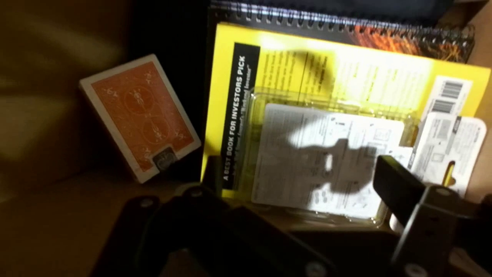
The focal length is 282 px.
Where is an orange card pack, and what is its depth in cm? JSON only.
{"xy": [144, 116], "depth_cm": 25.1}
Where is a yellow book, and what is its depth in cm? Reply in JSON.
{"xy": [288, 73], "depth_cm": 22.6}
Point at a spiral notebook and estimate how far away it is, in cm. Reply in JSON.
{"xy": [407, 38], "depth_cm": 22.8}
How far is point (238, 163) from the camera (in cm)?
23.7
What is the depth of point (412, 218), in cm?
9.4
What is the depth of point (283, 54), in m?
0.222
